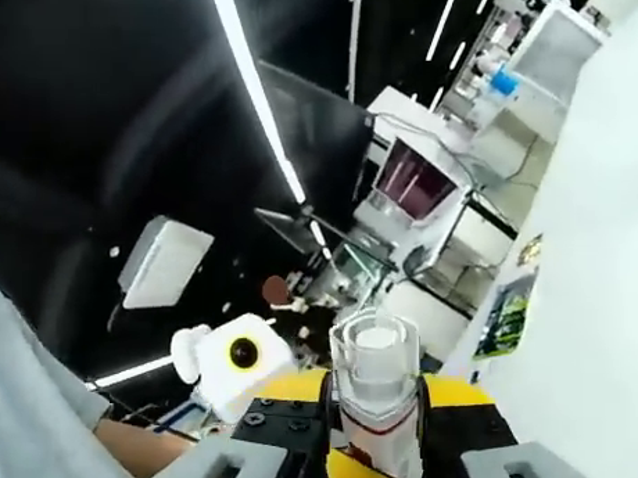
* **the spot at pixel [151, 128] z distance from camera:** 1.94 m.
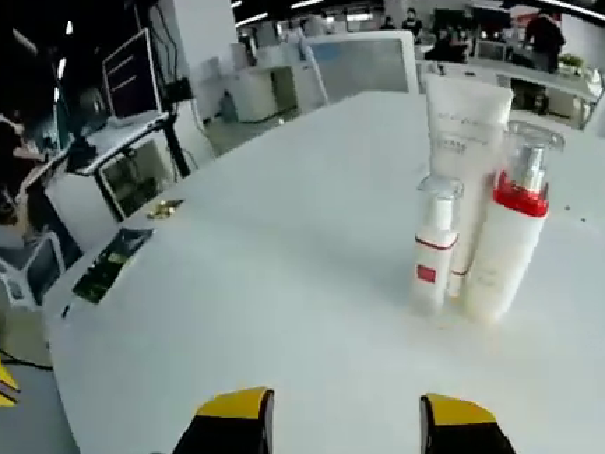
* **the spot at pixel [351, 73] z distance from camera:** 1.07 m.
